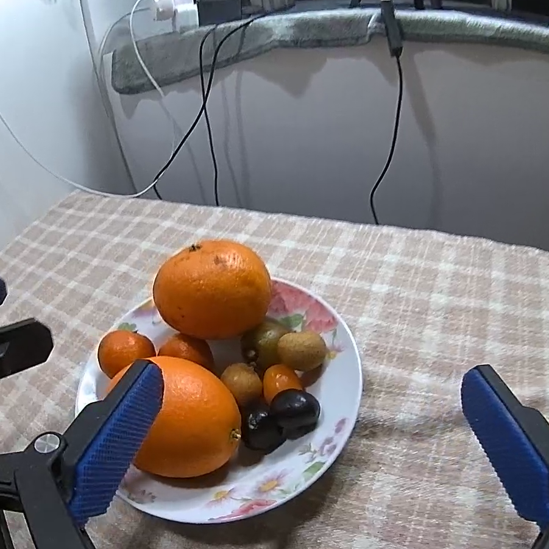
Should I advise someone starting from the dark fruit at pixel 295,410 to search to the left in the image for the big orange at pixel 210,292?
yes
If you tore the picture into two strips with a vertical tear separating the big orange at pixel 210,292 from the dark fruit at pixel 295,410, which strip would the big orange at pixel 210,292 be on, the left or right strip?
left
